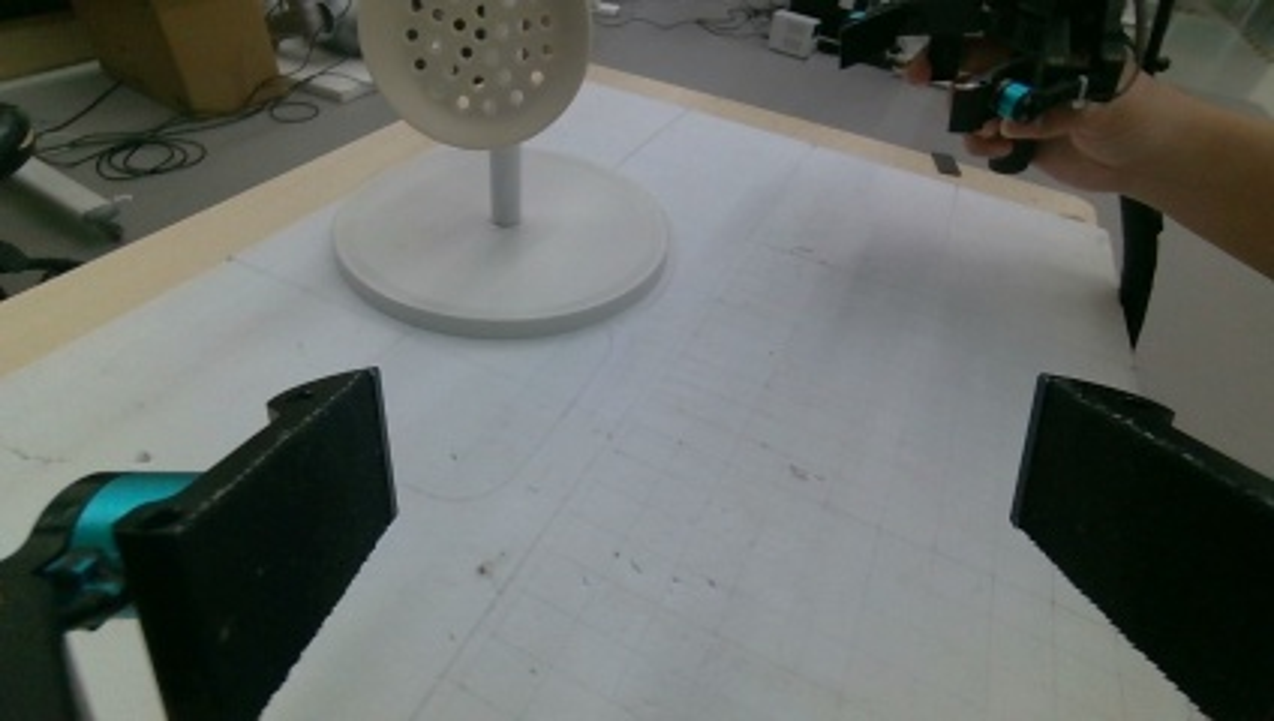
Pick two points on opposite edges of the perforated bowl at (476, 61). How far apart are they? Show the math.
True span ≈ 9.5 cm
Edges: (374, 75), (584, 75)
Span in pixels = 584 − 374 = 210 px
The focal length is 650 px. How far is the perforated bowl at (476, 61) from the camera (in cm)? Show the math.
Depth = focal length × true span / span in pixels = 650 × 9.5 / 210 = 29.4 cm
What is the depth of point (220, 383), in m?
0.305
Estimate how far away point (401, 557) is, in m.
0.247
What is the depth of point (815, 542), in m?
0.271
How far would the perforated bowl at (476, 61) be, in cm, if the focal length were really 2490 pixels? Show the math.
Depth = focal length × true span / span in pixels = 2490 × 9.5 / 210 = 112.6 cm
